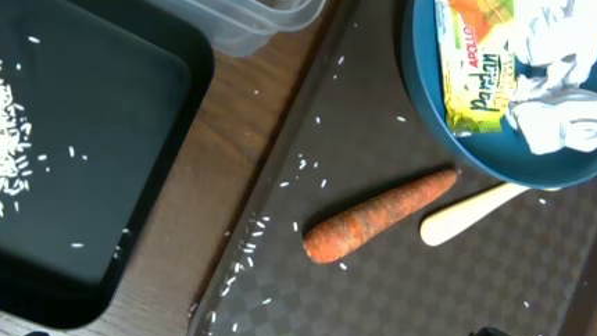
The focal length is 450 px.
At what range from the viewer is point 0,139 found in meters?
0.26

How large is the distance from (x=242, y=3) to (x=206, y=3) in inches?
0.84

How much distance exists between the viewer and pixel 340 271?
1.057ft

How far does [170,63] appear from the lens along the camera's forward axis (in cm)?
29.0

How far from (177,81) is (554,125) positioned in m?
0.27

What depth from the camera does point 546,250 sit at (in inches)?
14.98

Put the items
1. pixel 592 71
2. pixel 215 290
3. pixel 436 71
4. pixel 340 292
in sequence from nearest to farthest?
pixel 215 290
pixel 340 292
pixel 436 71
pixel 592 71

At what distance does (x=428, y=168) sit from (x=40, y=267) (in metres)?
0.28

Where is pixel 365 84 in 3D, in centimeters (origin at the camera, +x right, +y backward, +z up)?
(4.7, -33.5, 6.0)

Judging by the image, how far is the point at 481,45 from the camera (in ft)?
1.11

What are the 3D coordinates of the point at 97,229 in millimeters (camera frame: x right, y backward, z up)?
(-126, -271, -39)

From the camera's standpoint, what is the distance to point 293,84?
320 millimetres

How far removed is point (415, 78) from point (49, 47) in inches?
9.32

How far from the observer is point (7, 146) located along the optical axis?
0.841 feet

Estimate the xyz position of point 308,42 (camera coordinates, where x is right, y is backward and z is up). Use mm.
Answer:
(6, -324, 88)

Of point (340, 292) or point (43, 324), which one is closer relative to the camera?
point (43, 324)

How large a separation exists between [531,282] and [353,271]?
0.515 feet

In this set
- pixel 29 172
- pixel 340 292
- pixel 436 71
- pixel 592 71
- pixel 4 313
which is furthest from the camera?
pixel 592 71

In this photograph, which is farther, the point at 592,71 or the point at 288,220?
the point at 592,71

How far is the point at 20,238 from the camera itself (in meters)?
0.26

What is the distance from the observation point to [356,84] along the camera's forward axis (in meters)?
0.33

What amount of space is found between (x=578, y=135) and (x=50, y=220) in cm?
36.5

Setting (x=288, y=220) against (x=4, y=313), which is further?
(x=288, y=220)
